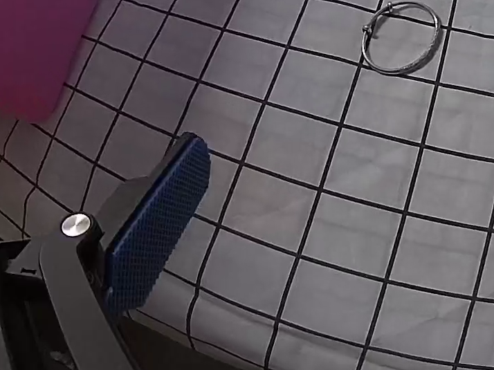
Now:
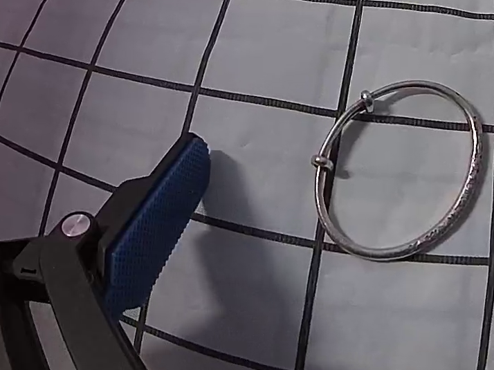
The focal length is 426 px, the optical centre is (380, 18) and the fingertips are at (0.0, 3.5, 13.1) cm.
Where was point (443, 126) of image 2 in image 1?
[423, 23]
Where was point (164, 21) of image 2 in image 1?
out of view
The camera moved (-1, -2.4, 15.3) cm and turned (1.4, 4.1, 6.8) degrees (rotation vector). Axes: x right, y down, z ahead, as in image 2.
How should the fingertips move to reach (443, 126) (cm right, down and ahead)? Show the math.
Same point in image 1: (423, 23)
Lens distortion: small
With the camera's turn undone = (423, 23) rotated by (-1.4, -4.1, -6.8) degrees = (393, 30)
Parallax in y = 30 − 126 = -96 px
Pixels from centre = 30 − 18 = 12 px
Depth = (focal length × move down − pixels from centre × move ahead) / parallax = (426 × (-2.4) − 12 × 15.3) / (-96) = (-1022.4 − 183.6) / (-96) = -1206 / (-96) = 12.6 cm
Right of the camera = (x − centre x) × depth / focal length = (443 − 380) × 12.6 / 426 = 1.9 cm
Down from the camera = (y − centre y) × depth / focal length = (126 − 18) × 12.6 / 426 = 3.2 cm
From the fingertips = (right, down, depth) − fingertips = (1.9, 3.2, 12.6) − (0.0, 3.5, 13.1) = (1.9, -0.3, -0.5) cm
Between the fingers? yes
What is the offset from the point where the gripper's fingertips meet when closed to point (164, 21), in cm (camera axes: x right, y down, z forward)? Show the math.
Same point in image 1: out of view, so can't triangulate
Depth ≈ 14.1 cm
Right of the camera ≈ -7.9 cm
Down from the camera ≈ 0.1 cm
From the fingertips = (right, down, depth) − fingertips = (-7.9, 0.1, 14.1) − (0.0, 3.5, 13.1) = (-7.9, -3.4, 1.0) cm
Between the fingers? no
